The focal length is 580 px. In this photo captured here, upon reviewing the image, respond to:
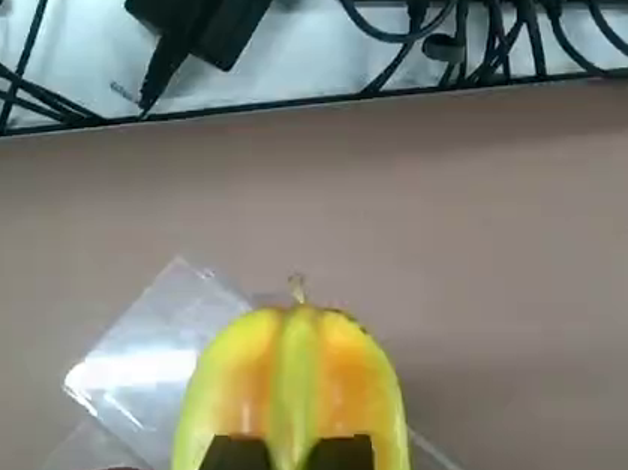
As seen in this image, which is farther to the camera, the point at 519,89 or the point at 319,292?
the point at 519,89

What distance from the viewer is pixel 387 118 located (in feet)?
1.330

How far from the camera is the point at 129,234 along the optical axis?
15.54 inches

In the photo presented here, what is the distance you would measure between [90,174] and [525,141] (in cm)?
29.8

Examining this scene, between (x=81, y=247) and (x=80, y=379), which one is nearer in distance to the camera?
(x=80, y=379)

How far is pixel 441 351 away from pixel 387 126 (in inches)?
6.17

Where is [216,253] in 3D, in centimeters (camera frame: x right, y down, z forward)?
(-6.5, 1.3, 39.0)

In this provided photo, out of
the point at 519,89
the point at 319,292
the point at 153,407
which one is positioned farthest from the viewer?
the point at 519,89

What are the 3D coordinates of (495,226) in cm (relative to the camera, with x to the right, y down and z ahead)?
(12.2, -0.5, 38.7)

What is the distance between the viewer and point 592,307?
0.373 m

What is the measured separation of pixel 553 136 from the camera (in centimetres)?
39.9

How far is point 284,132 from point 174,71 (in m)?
0.081

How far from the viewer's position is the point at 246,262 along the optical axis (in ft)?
1.273

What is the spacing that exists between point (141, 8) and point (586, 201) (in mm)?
319

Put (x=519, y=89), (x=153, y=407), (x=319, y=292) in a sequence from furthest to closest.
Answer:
(x=519, y=89) → (x=319, y=292) → (x=153, y=407)

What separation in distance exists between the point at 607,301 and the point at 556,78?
158mm

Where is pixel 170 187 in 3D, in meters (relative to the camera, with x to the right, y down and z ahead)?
(-0.097, -0.031, 0.401)

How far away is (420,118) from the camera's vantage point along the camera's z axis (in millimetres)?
405

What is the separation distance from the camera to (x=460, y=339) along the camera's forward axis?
0.372 metres

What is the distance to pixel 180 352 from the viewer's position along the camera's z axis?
0.762ft

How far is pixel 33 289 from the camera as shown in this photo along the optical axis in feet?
1.276

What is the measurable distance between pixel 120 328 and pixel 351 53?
266 millimetres

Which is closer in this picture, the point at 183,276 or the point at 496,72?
the point at 183,276
